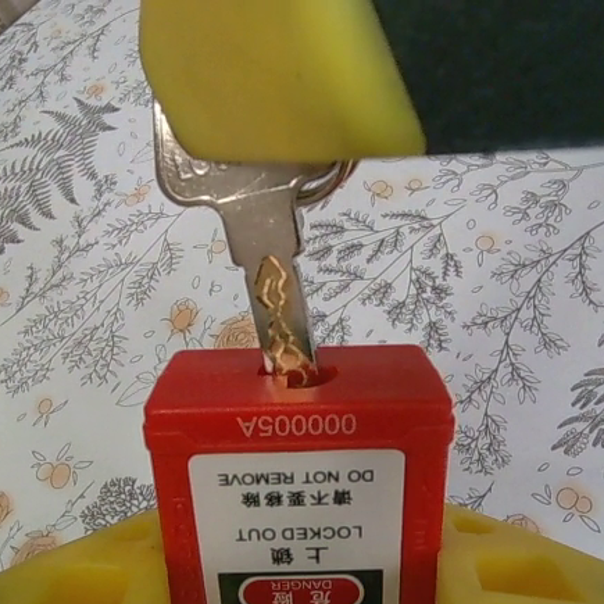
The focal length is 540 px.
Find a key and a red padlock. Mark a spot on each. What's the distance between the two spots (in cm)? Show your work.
Key: pixel (252, 195), depth: about 6.3 cm
Red padlock: pixel (302, 496), depth: about 6.8 cm
Offset in the image plane: about 3.7 cm
Depth offset = 6.8 - 6.3 = 0.5 cm
Total distance = sqrt(offset in the image plane^2 + depth offset^2) = sqrt(3.7^2 + 0.5^2) = 3.7 cm
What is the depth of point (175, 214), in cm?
33.7
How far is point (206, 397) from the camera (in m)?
0.067
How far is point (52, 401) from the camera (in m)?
0.298
